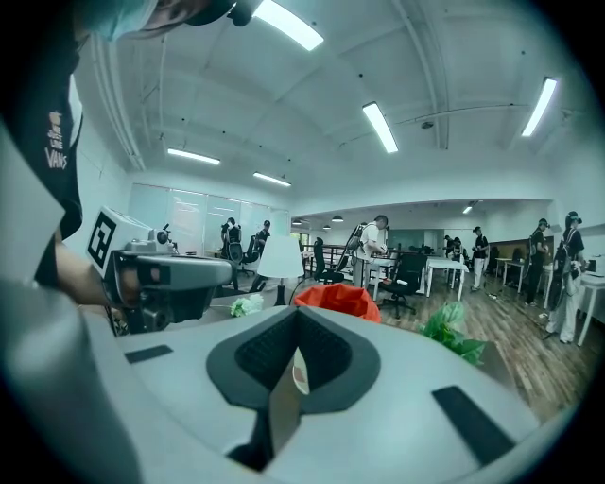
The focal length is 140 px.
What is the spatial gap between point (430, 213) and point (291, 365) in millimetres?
5605

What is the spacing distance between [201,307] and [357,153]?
4.414 m

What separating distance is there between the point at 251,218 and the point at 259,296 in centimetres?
442.7

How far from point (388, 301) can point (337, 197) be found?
10.834 feet

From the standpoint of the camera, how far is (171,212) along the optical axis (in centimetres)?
310.6

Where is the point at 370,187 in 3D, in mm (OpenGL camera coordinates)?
(1914, 1396, -3604)

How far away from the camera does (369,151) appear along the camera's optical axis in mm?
3213

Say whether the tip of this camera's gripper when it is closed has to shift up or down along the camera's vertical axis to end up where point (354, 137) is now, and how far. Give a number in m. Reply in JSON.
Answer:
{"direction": "up", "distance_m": 2.490}

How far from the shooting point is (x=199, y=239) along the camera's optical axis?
360.7 centimetres

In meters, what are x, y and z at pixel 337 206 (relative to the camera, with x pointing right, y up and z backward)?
(1.140, 0.997, -4.386)

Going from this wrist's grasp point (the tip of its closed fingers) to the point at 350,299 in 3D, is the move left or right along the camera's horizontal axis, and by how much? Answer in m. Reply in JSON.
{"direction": "right", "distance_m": 0.135}

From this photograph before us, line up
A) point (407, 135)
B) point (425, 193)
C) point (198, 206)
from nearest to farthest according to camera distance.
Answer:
point (407, 135) → point (425, 193) → point (198, 206)

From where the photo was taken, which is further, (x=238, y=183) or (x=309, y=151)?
(x=238, y=183)

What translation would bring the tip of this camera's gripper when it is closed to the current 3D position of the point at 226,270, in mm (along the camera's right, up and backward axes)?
(-67, 20, -24)

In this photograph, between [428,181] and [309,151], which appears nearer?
[428,181]

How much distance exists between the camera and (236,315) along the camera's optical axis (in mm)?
540

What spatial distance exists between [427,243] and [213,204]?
7028 mm

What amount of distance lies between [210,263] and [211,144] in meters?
4.602

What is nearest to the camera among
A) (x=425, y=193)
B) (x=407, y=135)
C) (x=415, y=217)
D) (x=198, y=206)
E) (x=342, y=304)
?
(x=342, y=304)

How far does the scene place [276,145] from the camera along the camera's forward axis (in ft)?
11.514

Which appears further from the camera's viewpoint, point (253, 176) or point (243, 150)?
point (253, 176)

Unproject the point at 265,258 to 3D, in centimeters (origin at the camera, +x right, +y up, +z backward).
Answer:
(-15.7, -9.0, -60.7)

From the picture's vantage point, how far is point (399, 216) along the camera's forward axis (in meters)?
4.497

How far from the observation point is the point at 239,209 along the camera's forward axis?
4.433 metres

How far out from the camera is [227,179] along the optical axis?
4.148 m

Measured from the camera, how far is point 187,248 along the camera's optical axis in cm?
336.8

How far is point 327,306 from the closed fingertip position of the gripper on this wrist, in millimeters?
288
